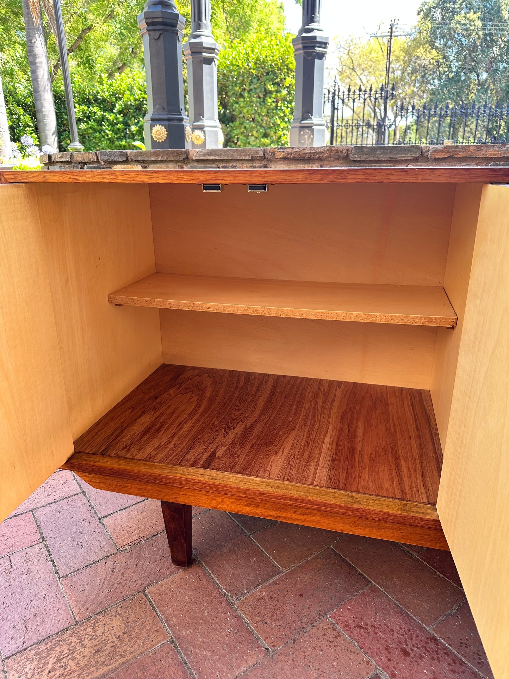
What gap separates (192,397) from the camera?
155cm

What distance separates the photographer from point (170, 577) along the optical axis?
1.46 meters

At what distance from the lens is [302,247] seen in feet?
4.88

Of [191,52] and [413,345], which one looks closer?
[413,345]

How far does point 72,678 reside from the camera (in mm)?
1160

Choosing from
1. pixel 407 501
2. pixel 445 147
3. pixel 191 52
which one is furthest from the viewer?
pixel 191 52

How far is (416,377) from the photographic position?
156cm

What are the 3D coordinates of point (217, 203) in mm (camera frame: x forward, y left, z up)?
(1515, 127, 465)

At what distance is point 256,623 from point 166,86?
201 inches

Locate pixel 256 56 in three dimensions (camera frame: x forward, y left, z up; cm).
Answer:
(1003, -6, 639)

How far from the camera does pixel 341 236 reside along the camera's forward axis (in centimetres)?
144

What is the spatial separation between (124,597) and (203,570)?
26cm

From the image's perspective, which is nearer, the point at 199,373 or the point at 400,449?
the point at 400,449

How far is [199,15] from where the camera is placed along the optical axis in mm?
5176

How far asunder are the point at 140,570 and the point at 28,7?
12.8 metres

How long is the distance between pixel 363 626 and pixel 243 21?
17.4m

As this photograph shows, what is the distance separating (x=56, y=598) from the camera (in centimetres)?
140

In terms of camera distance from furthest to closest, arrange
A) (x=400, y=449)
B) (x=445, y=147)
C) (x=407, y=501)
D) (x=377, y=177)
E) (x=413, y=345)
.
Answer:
(x=445, y=147) > (x=413, y=345) > (x=400, y=449) > (x=407, y=501) > (x=377, y=177)

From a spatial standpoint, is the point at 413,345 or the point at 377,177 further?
the point at 413,345

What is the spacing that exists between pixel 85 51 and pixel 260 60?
20.9 feet

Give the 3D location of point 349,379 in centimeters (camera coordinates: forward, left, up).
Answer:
(162, -35, -15)

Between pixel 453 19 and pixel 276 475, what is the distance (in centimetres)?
1465

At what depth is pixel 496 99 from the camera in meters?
11.3
